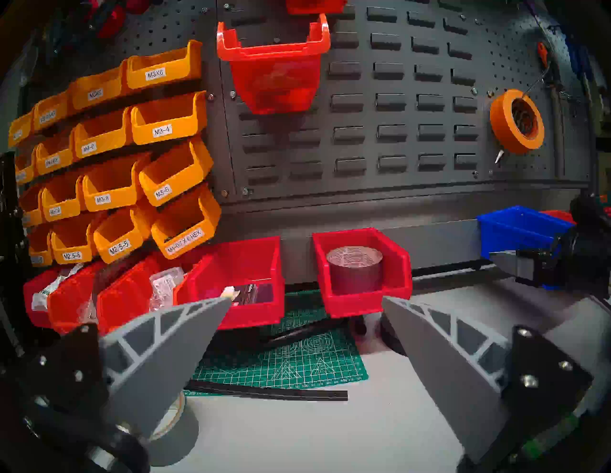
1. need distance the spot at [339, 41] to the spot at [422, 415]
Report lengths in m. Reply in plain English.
The Euclidean distance from the spot at [339, 41] to the spot at [422, 415] measures 0.521 metres.
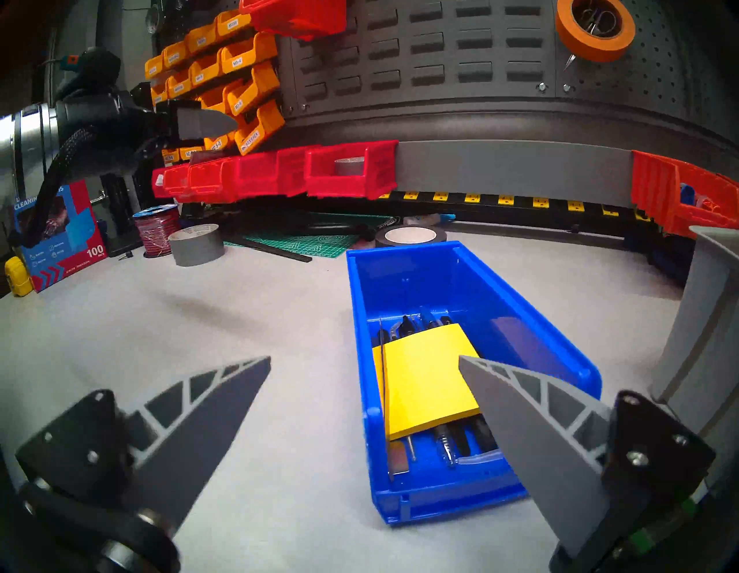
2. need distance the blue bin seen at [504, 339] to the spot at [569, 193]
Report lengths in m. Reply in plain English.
The Euclidean distance from the blue bin seen at [504, 339] to the spot at [569, 193] measures 0.341 metres.
